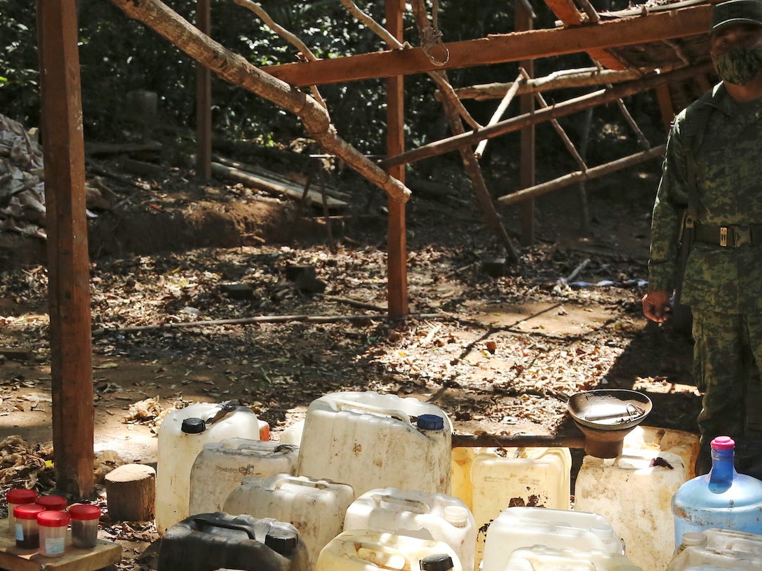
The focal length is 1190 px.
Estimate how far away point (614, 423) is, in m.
4.879
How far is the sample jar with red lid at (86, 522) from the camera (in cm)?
322.1
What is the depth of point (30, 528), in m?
3.184
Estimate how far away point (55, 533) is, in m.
3.146
